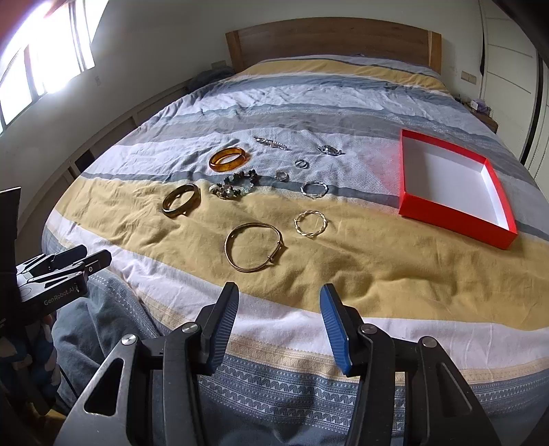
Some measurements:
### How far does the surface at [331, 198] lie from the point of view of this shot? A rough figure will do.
approximately 0.29 metres

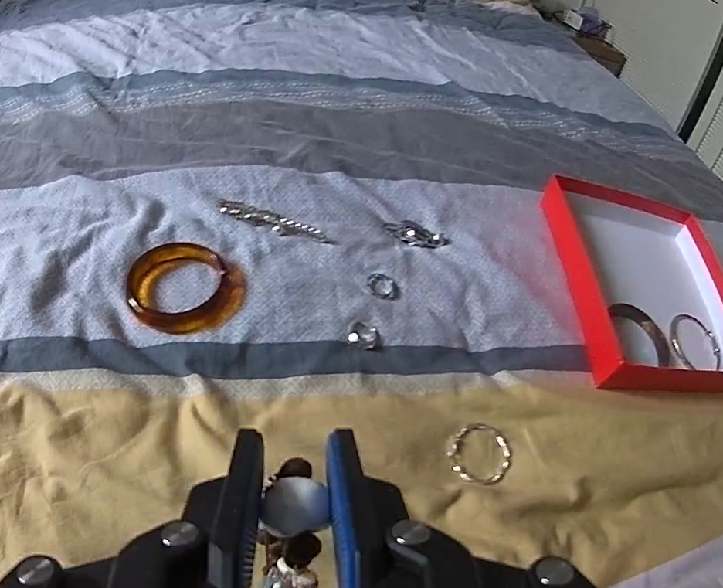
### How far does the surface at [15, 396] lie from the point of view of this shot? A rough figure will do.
approximately 0.23 metres

